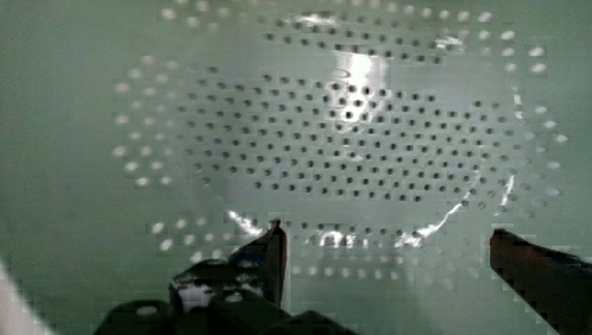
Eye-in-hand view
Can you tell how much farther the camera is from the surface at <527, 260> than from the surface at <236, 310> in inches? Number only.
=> 1.9
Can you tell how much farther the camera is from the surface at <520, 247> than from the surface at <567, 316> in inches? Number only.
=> 1.1
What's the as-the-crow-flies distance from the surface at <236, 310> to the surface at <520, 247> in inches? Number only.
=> 4.1
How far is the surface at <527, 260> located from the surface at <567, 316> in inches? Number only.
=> 1.0
